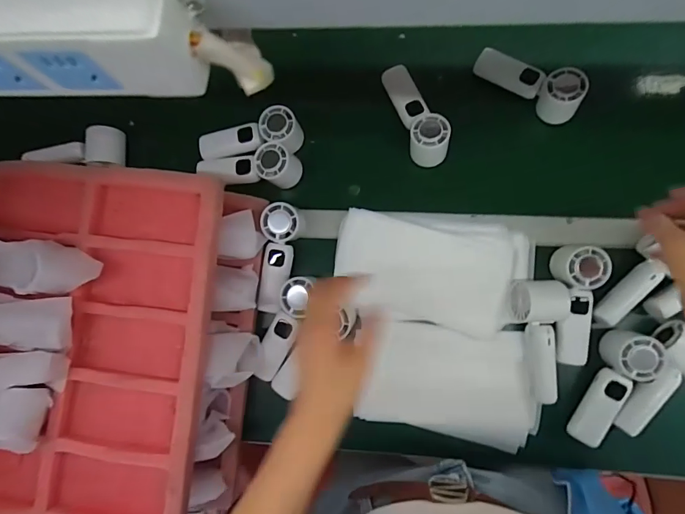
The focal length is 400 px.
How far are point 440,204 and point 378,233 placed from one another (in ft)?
0.360

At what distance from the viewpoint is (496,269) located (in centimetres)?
55.8

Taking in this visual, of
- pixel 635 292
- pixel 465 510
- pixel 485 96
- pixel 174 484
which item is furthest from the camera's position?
pixel 485 96

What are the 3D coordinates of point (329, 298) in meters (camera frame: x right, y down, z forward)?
(-0.013, 0.041, 0.397)

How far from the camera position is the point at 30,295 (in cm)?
49.2

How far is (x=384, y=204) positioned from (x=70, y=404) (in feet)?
1.600

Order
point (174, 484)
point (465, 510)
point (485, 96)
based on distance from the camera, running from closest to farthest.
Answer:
point (465, 510) → point (174, 484) → point (485, 96)

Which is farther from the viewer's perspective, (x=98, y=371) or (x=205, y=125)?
(x=205, y=125)

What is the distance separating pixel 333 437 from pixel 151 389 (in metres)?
0.279

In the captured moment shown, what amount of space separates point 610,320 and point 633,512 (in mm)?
234

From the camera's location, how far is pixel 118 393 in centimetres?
49.9

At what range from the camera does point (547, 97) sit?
56.0 cm

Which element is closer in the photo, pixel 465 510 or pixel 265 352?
pixel 465 510

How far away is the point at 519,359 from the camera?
21.56 inches

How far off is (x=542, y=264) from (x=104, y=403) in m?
0.602

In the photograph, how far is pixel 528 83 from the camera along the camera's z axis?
57.0 centimetres

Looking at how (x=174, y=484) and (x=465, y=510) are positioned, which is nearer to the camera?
(x=465, y=510)

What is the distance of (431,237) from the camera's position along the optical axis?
578mm

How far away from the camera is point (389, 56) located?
23.31 inches

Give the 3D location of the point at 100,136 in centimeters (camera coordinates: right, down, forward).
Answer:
(-37.7, -18.8, 63.0)

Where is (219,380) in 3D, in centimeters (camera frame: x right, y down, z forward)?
(-15.6, 15.7, 51.3)

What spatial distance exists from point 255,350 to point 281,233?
165 mm

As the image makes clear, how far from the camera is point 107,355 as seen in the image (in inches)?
20.48
